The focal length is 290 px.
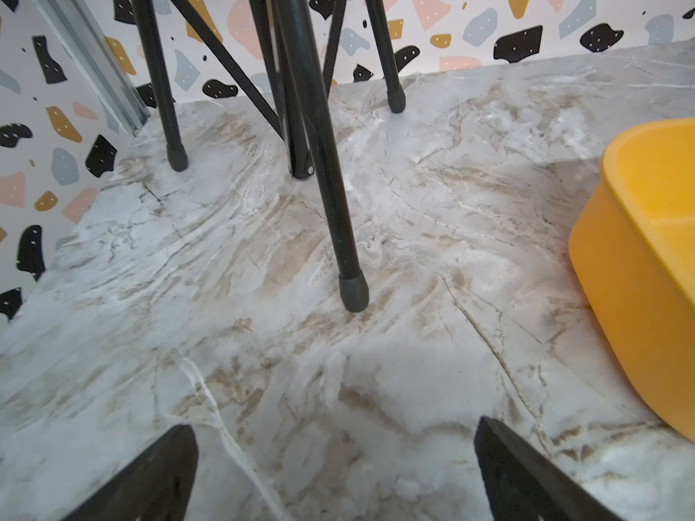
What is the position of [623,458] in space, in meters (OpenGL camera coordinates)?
(0.128, -0.086, -0.137)

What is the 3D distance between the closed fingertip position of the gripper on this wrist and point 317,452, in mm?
67

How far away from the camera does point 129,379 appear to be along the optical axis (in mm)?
176

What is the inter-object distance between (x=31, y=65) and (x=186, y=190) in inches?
8.49

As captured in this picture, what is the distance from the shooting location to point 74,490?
0.470 feet

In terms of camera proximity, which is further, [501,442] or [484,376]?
[484,376]

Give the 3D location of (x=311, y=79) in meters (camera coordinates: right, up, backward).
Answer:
(-0.016, 0.074, -0.131)

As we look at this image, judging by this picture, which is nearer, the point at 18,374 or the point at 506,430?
the point at 506,430

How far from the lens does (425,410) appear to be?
0.507 ft

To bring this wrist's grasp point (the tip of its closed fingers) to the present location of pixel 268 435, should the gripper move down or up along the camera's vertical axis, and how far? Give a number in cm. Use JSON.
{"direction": "down", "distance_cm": 3.4}

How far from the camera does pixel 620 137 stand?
16.8 cm

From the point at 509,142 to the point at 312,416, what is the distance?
277 millimetres

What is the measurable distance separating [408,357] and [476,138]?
0.218m

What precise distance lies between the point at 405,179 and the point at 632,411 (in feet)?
0.658

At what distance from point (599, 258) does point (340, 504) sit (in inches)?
7.01

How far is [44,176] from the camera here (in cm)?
30.8

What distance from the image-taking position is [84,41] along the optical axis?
1.125ft

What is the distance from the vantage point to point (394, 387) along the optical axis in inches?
6.39

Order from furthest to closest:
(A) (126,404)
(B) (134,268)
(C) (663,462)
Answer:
(B) (134,268), (A) (126,404), (C) (663,462)

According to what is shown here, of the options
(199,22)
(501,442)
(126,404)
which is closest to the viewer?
(501,442)

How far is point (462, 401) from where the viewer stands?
0.512 feet

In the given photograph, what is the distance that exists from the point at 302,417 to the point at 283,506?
0.123 ft

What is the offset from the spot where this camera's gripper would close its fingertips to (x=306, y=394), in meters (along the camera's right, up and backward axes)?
(-0.020, -0.018, -0.070)

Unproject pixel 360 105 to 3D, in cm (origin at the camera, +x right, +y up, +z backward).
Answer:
(1.4, 16.8, -34.7)

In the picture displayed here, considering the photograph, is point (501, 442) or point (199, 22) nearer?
point (501, 442)

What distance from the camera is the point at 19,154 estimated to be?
286 millimetres

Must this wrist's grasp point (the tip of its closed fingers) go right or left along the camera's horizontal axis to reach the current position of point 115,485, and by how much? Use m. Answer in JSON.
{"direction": "left", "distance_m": 0.051}
